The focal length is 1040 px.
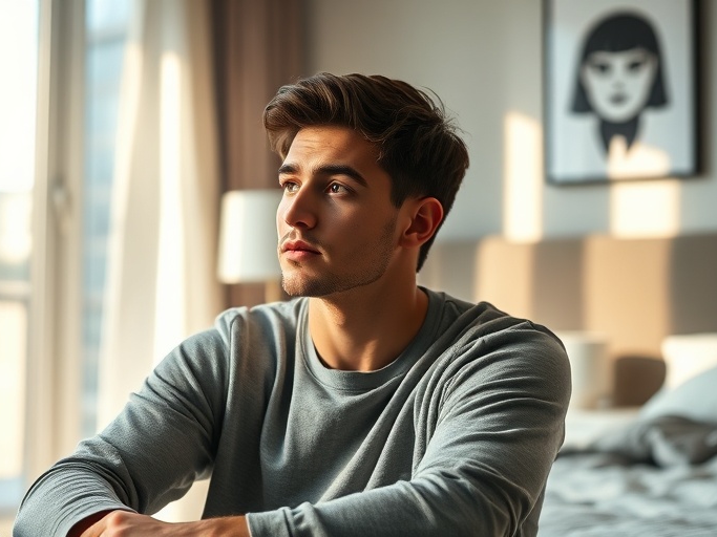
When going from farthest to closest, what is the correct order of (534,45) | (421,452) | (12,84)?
1. (534,45)
2. (12,84)
3. (421,452)

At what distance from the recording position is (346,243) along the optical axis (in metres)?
1.60

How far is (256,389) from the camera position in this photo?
167 centimetres

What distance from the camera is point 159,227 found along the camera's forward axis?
4.08 m

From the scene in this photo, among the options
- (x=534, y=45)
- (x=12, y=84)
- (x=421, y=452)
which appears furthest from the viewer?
(x=534, y=45)

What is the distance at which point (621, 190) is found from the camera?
13.4 ft

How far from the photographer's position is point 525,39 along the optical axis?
4270 mm

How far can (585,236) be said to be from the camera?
4.08 meters

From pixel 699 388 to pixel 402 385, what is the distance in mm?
1985

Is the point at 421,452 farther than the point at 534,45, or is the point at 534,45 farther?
the point at 534,45

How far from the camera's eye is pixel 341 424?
62.3 inches

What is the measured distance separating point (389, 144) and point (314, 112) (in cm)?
13

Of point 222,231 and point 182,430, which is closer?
point 182,430

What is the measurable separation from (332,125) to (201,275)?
2.71m

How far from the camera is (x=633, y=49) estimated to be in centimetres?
405

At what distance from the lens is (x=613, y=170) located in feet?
13.4

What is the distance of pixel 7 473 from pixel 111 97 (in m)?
1.44

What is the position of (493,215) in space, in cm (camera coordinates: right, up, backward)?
(56, 22, -431)

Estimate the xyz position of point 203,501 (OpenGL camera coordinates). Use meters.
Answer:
(-0.59, -0.89, -3.96)

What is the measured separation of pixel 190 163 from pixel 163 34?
0.52 m

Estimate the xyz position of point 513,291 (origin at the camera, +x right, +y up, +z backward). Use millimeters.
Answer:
(619, -90, -4155)

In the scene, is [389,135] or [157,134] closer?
[389,135]

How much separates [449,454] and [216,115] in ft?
10.7
